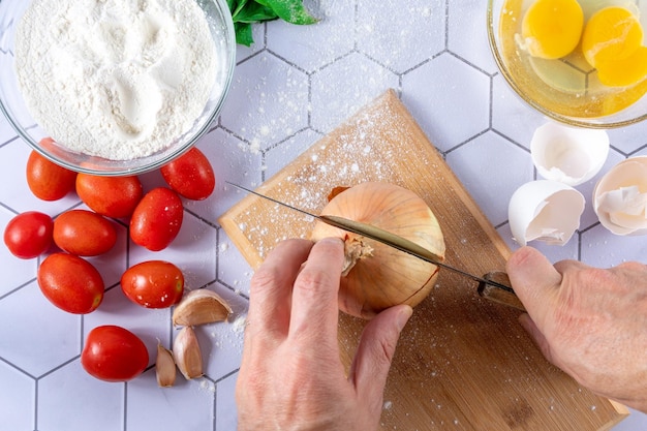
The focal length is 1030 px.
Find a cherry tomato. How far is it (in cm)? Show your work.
Pixel: (114, 353)
Opposite edges: (83, 348), (147, 360)
Size in the image = sqrt((147 - 83)^2 + (360 - 348)^2) = 65 px
Physical size: about 4.0 cm
Depth = focal length * physical size / size in the image = 1030 * 4.0 / 65 = 63.4 cm
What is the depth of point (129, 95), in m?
0.615
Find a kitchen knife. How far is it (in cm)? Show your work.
Pixel: (486, 282)
Opposite edges: (225, 181), (523, 307)
Size in the image = sqrt((523 - 225)^2 + (307 - 181)^2) = 324 px
Physical size: about 18.3 cm
Depth = focal length * physical size / size in the image = 1030 * 18.3 / 324 = 58.2 cm
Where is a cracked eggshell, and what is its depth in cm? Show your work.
Pixel: (545, 212)
Opposite edges: (509, 218), (584, 204)
Size in the image = sqrt((584 - 509)^2 + (218 - 204)^2) = 76 px
Physical size: about 4.7 cm
Depth = focal length * physical size / size in the image = 1030 * 4.7 / 76 = 63.7 cm
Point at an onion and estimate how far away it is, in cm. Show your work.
Pixel: (379, 259)
Opposite edges: (378, 182), (388, 307)
Size in the image = sqrt((388 - 378)^2 + (307 - 182)^2) = 125 px
Physical size: about 7.1 cm
Depth = focal length * physical size / size in the image = 1030 * 7.1 / 125 = 58.5 cm
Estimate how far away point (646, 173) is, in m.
0.652
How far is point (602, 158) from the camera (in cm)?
65.0
